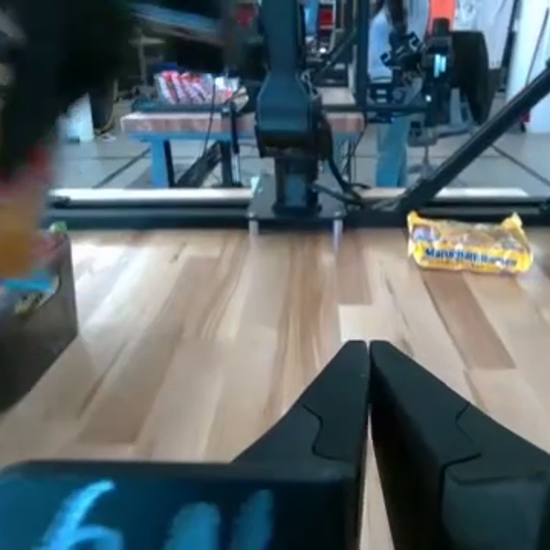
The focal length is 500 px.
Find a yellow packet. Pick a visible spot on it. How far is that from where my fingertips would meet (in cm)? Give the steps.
Where the fingertips would meet: pixel (373, 366), depth ≈ 11.0 cm
Yellow packet: pixel (451, 245), depth ≈ 51.6 cm
Forward = object depth - fingertip depth = 51.6 - 11.0 = 40.6 cm
Right of the fingertips ≈ 11.9 cm
Down from the fingertips ≈ -5.5 cm
Straight-line distance = √(forward² + right² + down²) = √(40.6² + 11.9² + (-5.5)²) = 42.7 cm
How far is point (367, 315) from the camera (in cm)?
44.8
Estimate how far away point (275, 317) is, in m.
0.445
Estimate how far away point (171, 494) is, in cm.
3.5
